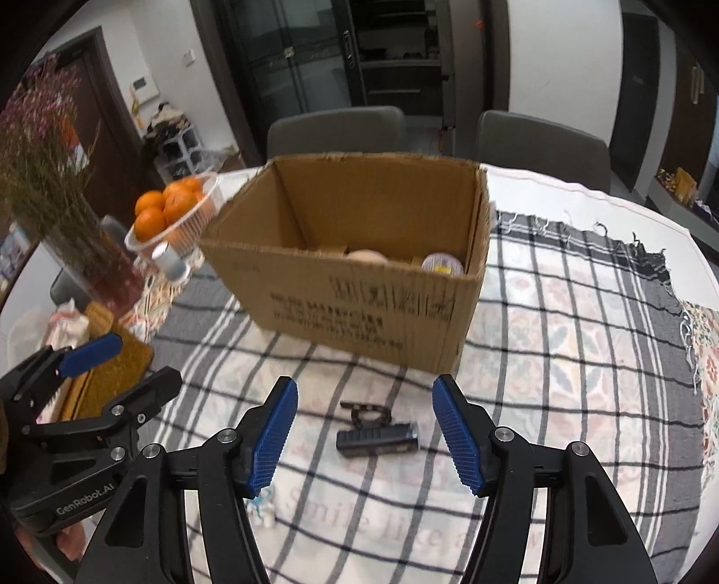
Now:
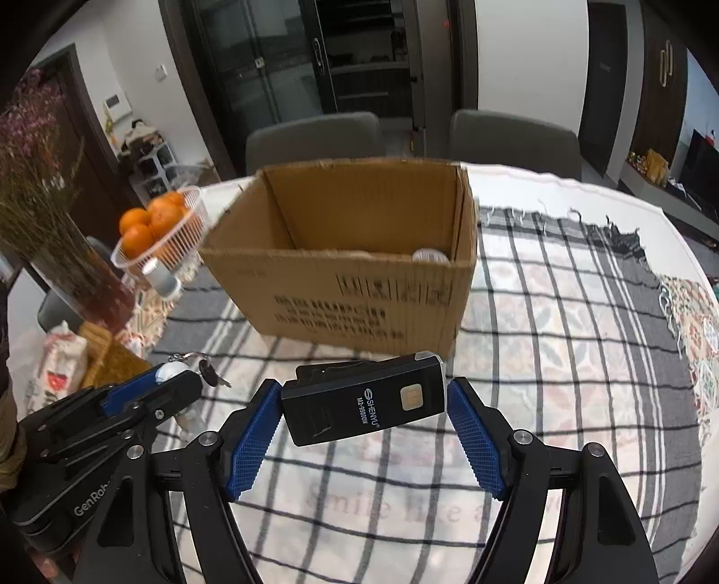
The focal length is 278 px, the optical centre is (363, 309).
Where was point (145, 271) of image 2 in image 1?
[154, 255]
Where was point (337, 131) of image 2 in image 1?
[360, 124]
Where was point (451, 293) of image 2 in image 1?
[454, 306]
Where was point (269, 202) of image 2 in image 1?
[278, 193]
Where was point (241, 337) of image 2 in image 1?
[241, 329]
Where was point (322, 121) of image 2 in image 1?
[344, 114]
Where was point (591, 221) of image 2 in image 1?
[617, 236]
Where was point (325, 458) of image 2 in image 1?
[310, 463]
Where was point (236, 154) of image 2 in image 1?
[262, 142]
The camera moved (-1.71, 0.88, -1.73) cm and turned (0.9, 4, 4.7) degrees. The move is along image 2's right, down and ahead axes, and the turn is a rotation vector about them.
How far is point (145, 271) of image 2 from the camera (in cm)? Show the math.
Same point in image 1: (154, 255)
Lens distortion: too large to triangulate
Depth ≈ 35.6 cm
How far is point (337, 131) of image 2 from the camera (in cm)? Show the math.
Same point in image 1: (360, 124)
Lens distortion: too large to triangulate
Depth ≈ 55.3 cm
